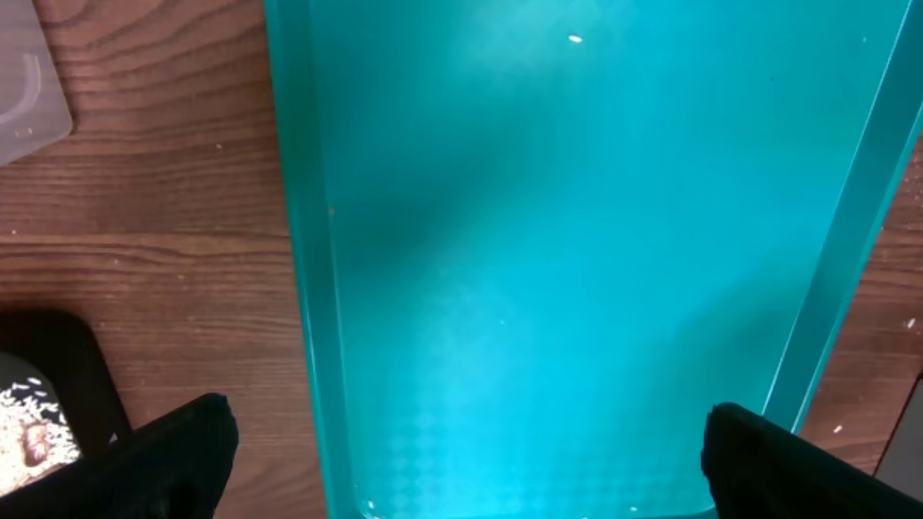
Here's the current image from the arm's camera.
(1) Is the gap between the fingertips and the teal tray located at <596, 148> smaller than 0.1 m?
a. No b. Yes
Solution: a. No
